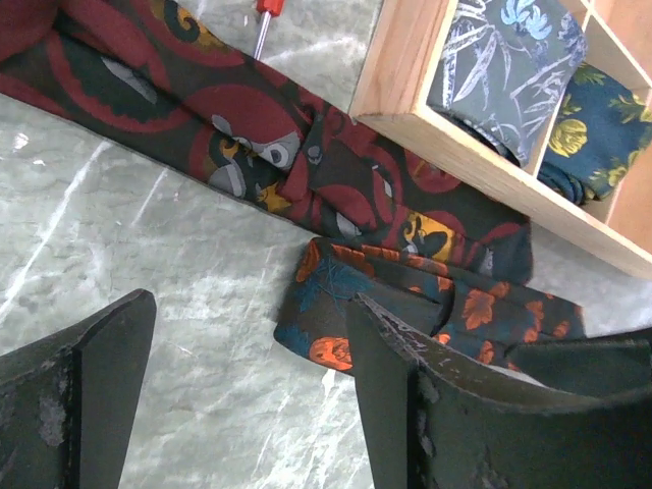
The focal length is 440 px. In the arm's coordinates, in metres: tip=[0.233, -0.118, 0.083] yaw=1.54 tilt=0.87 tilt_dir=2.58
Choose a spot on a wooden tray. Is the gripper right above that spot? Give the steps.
Wooden tray: pixel (641, 41)
Going straight down, the gripper lands at: (173, 259)
Error right in the image ≈ 0.358 m
Error up in the image ≈ 0.144 m
Image right, in the arm's axes = (cos(yaw), sin(yaw)) = (cos(1.54), sin(1.54)) = (0.031, 1.000)
Image up, in the arm's axes = (-sin(yaw), cos(yaw)) = (-1.000, 0.031)
Move = error right × image right + error up × image up = 0.358 × (0.031, 1.000) + 0.144 × (-1.000, 0.031) = (-0.133, 0.362) m
New position = tip + move = (0.233, -0.118) + (-0.133, 0.362) = (0.100, 0.244) m
Distance to move = √((-0.133)² + 0.362²) = 0.386 m
Lined up (within 0.02 m)? 0.386 ≥ 0.02, so no
